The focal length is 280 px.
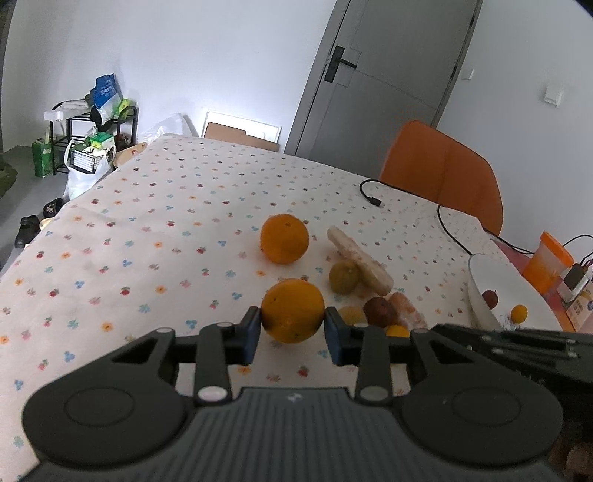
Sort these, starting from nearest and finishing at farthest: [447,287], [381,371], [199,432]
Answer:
[199,432] < [381,371] < [447,287]

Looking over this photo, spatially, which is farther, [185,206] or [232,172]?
[232,172]

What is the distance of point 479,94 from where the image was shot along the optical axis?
3.734 ft

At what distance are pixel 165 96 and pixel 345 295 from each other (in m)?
1.73

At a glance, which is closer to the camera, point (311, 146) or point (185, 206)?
point (185, 206)

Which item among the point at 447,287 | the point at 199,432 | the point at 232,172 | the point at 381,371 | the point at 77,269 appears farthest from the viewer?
the point at 232,172

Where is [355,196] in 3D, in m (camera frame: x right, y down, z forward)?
(0.094, -0.081, 0.425)

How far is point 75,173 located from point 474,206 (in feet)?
6.13

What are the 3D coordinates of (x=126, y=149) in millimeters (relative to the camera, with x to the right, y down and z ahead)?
(-1001, -586, 1345)

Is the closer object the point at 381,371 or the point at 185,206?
the point at 381,371

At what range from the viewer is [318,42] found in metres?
1.26

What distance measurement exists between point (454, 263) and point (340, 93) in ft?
4.68

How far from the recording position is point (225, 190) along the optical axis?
31.4 centimetres

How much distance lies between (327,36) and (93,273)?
1.65 m

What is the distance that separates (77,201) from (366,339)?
11.26 inches

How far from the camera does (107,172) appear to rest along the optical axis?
1244mm

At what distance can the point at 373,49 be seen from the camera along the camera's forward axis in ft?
4.15

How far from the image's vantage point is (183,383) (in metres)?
0.13

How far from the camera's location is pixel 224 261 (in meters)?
0.22

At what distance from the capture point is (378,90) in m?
1.42

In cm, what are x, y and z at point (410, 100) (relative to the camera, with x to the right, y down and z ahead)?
(72.4, -92.6, 145.3)

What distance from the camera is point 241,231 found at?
260 mm

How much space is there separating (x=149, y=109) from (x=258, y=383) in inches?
71.80
